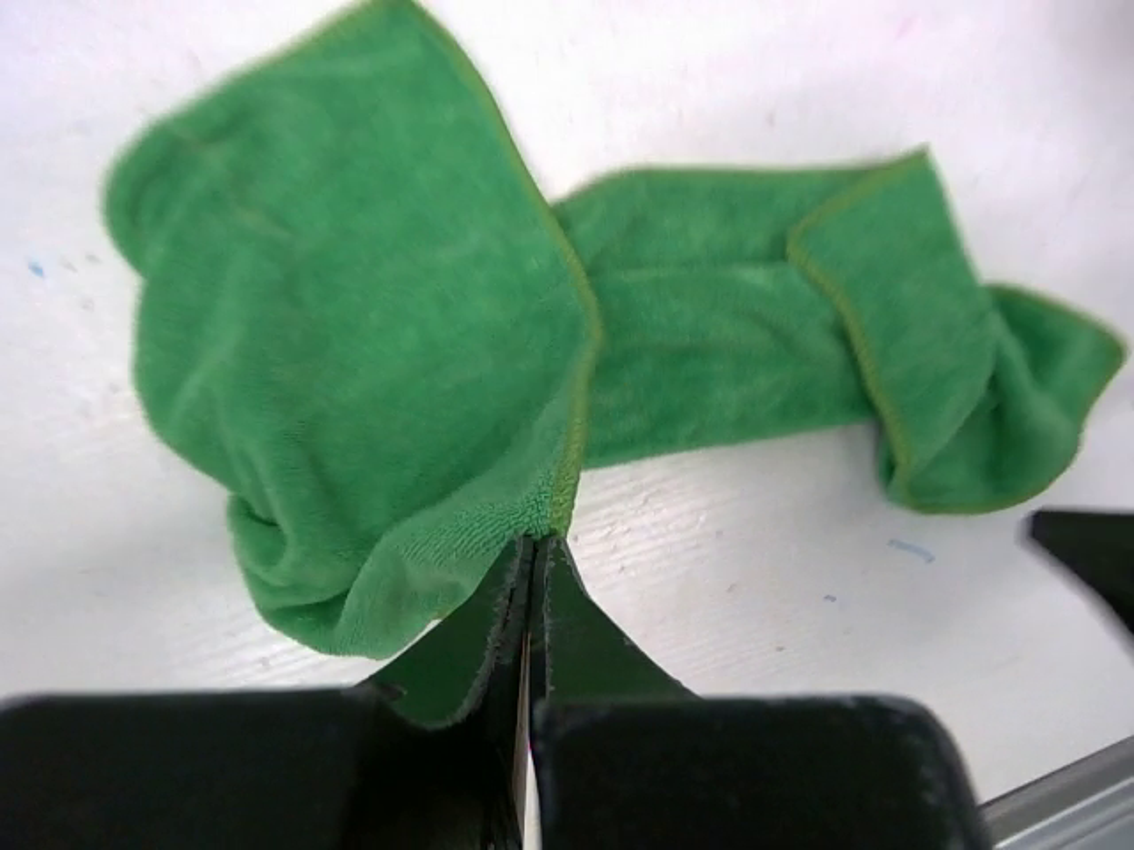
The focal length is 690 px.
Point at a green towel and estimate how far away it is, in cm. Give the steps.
Pixel: (383, 337)
Opposite edges: (137, 387), (941, 192)
Size in the image = sqrt((941 - 137)^2 + (387 - 192)^2) = 827 px
Physical size ≈ 31.6 cm
Distance from the camera = focal length * physical size / size in the image = 690 * 31.6 / 827 = 26.4 cm
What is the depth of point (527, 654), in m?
0.087
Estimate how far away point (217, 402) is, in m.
0.238
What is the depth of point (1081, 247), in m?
0.314
